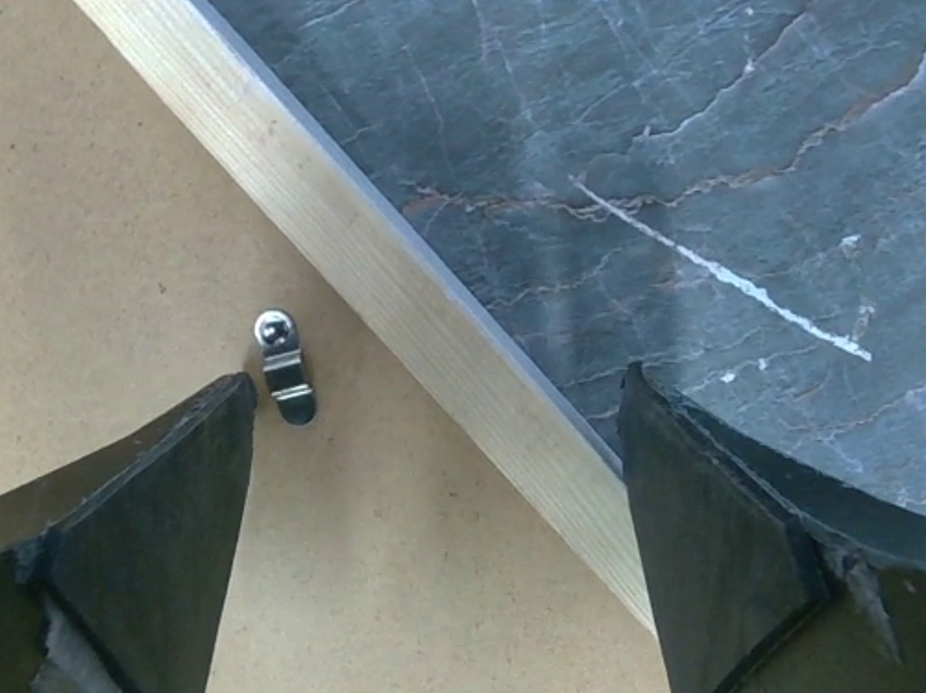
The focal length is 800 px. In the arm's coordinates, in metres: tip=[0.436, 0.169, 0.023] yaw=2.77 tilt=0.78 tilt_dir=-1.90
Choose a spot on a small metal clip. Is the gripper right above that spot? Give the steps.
Small metal clip: at (276, 333)
Spot straight below the gripper: (434, 389)
Gap right in the picture ≈ -0.031 m
Gap up in the picture ≈ 0.009 m
Picture right, in the arm's axes = (cos(yaw), sin(yaw)) = (cos(2.77), sin(2.77)) = (-0.932, 0.363)
Picture up, in the arm's axes = (-sin(yaw), cos(yaw)) = (-0.363, -0.932)
Move = gap right × picture right + gap up × picture up = -0.031 × (-0.932, 0.363) + 0.009 × (-0.363, -0.932) = (0.026, -0.020) m
New position = tip + move = (0.436, 0.169) + (0.026, -0.020) = (0.462, 0.149) m
Distance to move = √(0.026² + (-0.020)²) = 0.033 m
Lined up (within 0.02 m)? 0.033 ≥ 0.02, so no
